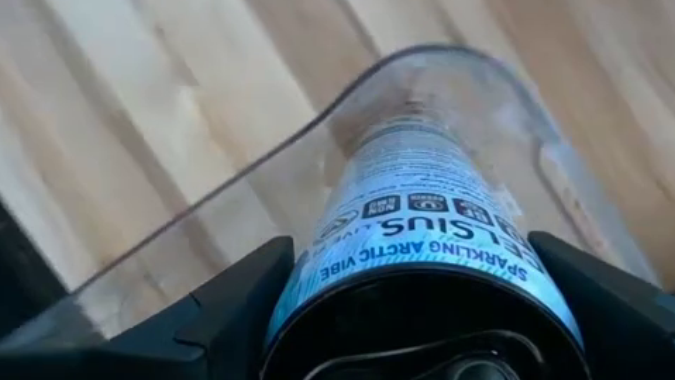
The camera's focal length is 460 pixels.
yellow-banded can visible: no
est. distance the point at <345, 61> to the point at <162, 113> (millimetres): 103
soda can (x, y): <422, 261>
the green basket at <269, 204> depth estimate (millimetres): not visible
